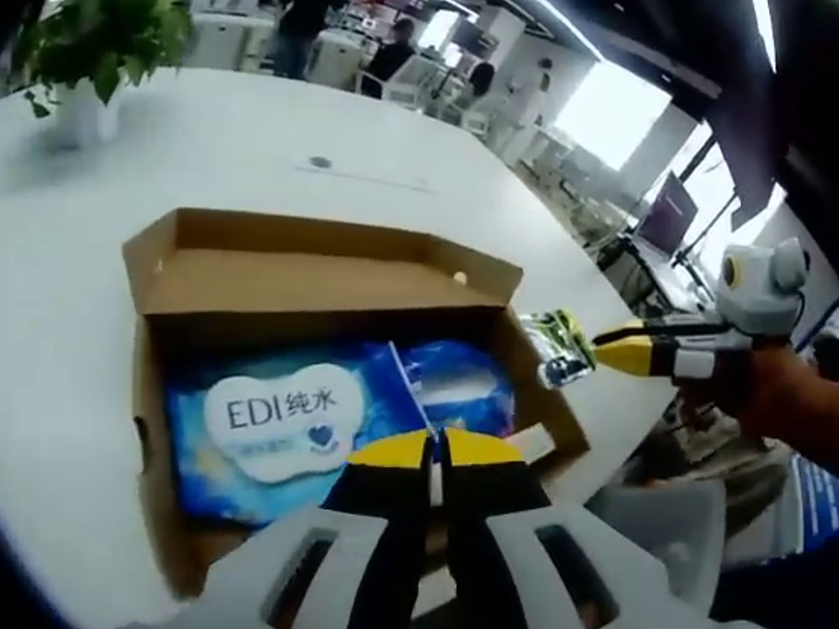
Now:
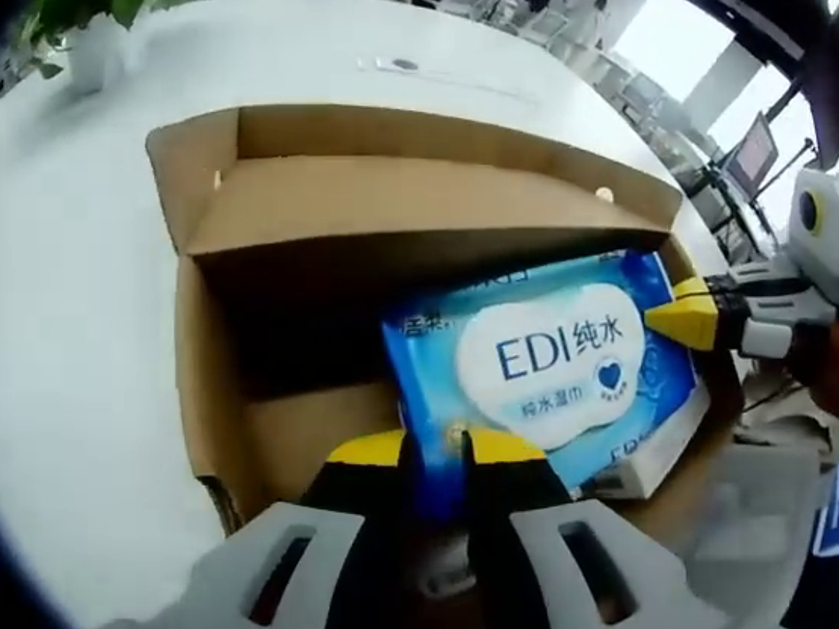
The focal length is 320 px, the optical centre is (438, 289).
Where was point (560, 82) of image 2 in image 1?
[473, 169]
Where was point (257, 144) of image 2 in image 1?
[191, 236]
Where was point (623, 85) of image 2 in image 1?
[560, 160]
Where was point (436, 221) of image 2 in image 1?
[274, 306]
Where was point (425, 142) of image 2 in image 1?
[312, 241]
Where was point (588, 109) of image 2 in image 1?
[496, 194]
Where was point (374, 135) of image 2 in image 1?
[273, 236]
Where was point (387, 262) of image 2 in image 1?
[248, 329]
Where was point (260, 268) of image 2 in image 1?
[179, 325]
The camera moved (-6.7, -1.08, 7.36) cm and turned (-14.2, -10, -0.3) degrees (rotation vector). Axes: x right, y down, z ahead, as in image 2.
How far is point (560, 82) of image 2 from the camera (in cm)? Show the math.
In image 1: (473, 169)
Lens distortion: too large to triangulate
Estimated depth ≈ 64.1 cm
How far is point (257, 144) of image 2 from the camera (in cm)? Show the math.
In image 1: (191, 236)
Lens distortion: too large to triangulate
Estimated depth ≈ 18.2 cm
